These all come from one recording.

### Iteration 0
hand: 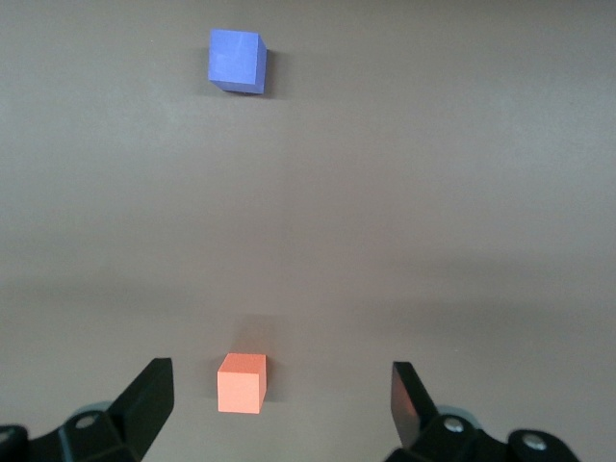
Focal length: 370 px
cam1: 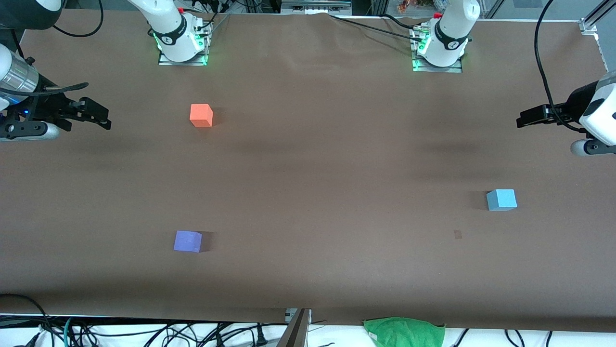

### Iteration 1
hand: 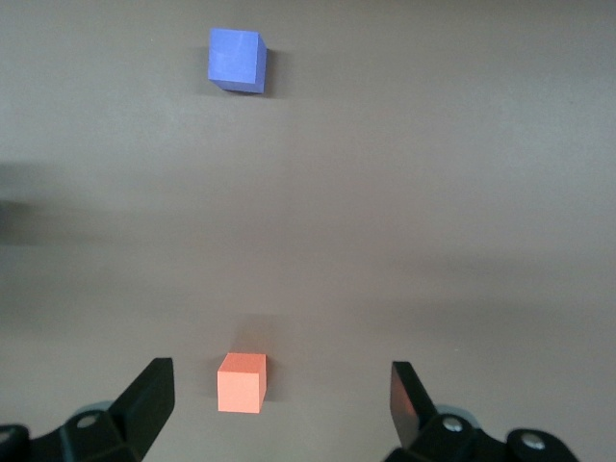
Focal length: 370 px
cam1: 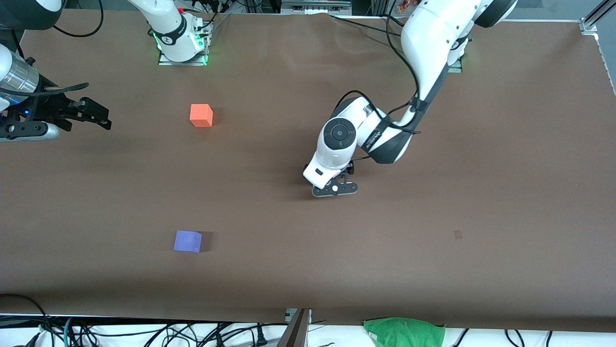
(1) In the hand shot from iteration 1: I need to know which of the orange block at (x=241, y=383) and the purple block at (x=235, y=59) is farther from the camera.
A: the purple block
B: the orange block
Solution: B
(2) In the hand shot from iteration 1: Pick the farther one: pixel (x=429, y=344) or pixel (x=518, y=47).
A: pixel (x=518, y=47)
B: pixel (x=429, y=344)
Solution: B
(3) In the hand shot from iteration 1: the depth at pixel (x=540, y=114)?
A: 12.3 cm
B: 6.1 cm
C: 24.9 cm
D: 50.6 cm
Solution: D
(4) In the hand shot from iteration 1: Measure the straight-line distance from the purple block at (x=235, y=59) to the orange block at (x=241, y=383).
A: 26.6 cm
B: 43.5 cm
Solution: B
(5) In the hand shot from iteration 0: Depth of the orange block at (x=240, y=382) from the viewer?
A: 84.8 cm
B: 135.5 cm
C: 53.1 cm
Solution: C
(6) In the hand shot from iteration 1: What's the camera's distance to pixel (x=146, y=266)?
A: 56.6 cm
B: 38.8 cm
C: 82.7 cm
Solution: A
